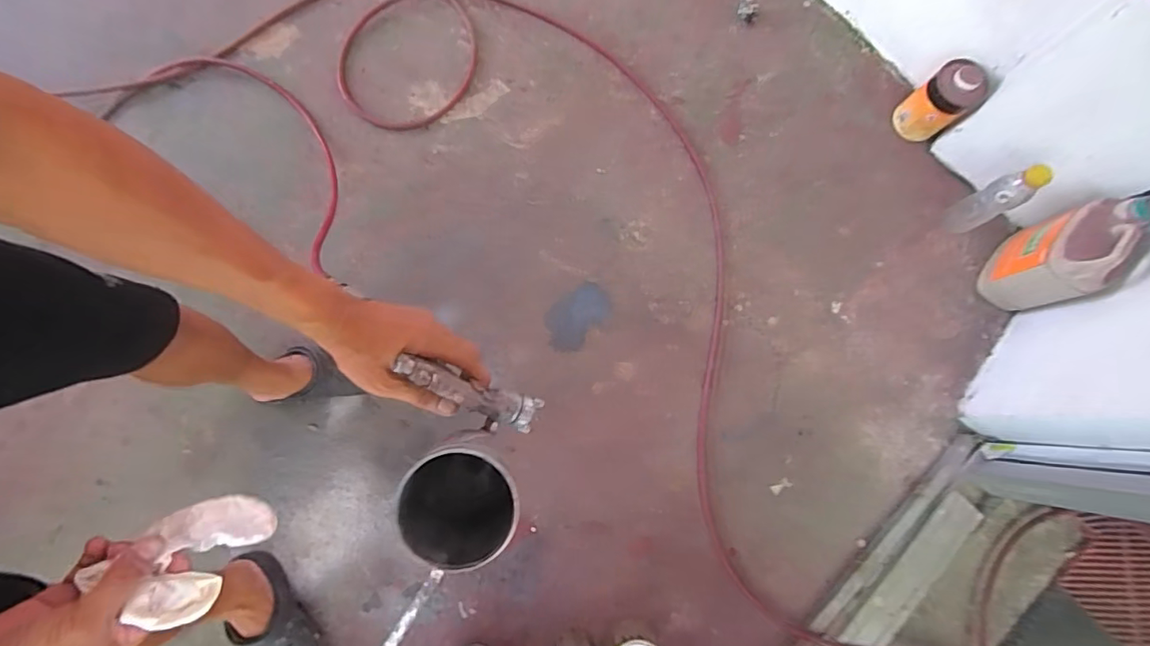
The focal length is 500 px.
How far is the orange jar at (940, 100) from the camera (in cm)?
107.7
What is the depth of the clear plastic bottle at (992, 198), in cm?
101.9
